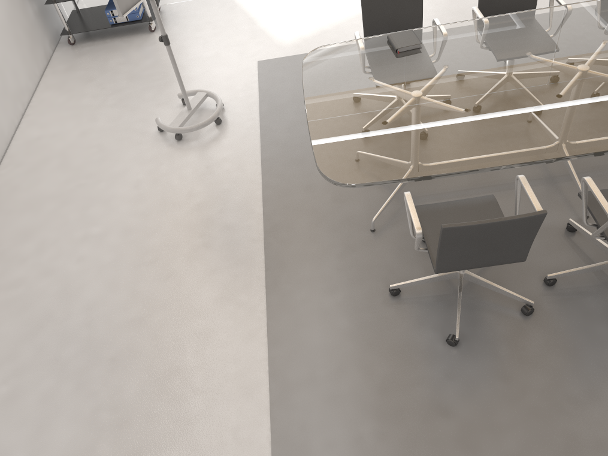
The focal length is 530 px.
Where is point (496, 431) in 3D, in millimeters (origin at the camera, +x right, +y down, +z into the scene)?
(853, 901, 2353)

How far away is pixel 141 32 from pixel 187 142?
2.07 meters

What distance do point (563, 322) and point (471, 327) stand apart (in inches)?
17.8

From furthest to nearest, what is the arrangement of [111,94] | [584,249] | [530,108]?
[111,94]
[584,249]
[530,108]

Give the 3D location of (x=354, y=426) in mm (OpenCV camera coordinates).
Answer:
(232, 916, 2449)

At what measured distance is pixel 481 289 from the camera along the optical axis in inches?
112

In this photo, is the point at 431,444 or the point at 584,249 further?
the point at 584,249

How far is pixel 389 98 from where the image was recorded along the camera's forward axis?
290 centimetres

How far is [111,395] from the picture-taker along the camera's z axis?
107 inches

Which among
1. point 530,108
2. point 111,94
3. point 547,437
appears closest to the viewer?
point 547,437

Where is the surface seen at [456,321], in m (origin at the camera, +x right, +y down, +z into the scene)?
(0.76, 0.47, 2.65)

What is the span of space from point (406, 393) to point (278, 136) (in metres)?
2.18

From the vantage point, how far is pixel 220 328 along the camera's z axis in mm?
2909

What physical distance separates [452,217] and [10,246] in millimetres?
2866

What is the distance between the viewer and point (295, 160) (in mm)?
3774

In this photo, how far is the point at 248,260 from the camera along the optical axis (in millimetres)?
3211

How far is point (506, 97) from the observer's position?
2.78 m

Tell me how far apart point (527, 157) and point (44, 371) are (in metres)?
2.70

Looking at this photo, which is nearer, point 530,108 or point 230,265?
point 530,108

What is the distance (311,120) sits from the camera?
9.40 feet

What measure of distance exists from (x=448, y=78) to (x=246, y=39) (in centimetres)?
269

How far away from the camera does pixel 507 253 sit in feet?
7.72

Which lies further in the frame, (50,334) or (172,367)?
(50,334)
